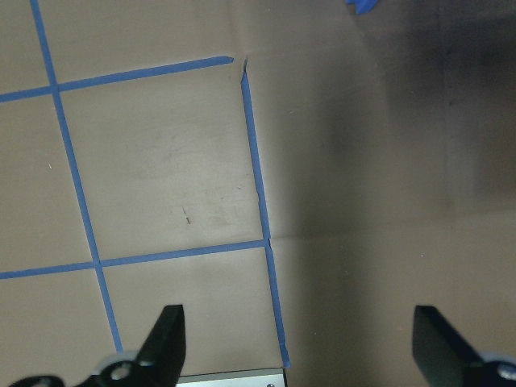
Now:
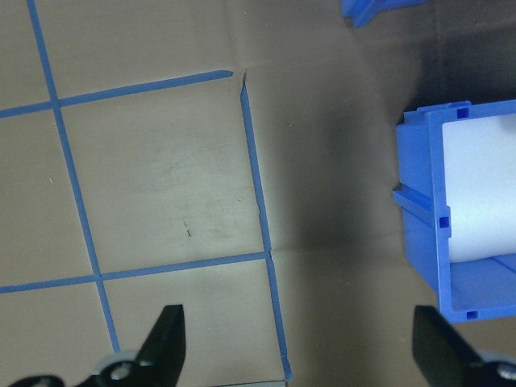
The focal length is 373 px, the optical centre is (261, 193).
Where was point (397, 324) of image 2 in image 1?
[395, 313]
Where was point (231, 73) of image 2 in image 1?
[232, 60]
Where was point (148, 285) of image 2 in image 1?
[147, 272]
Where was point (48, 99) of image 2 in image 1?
[48, 84]
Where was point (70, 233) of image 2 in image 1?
[69, 219]
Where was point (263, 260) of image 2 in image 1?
[262, 248]
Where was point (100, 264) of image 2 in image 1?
[99, 250]
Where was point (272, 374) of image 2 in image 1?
[270, 361]
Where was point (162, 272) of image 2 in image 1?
[161, 259]
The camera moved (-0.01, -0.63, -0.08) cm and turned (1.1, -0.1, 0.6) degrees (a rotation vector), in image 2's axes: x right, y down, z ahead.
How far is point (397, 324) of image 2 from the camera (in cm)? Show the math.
In image 1: (395, 313)
Lens distortion: small
Without the rotation = (395, 313) rotated by (-1.1, 0.1, -0.6) degrees = (398, 320)
Shift in y = 320 - 324 = -4 px, too small to triangulate
Depth by eye ≈ 51.0 cm
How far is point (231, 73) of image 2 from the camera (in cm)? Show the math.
In image 1: (232, 60)
Lens distortion: small
Without the rotation = (232, 60) rotated by (-1.1, 0.1, -0.6) degrees = (231, 68)
Shift in y = 68 - 73 = -5 px, too small to triangulate
Depth by eye ≈ 46.1 cm
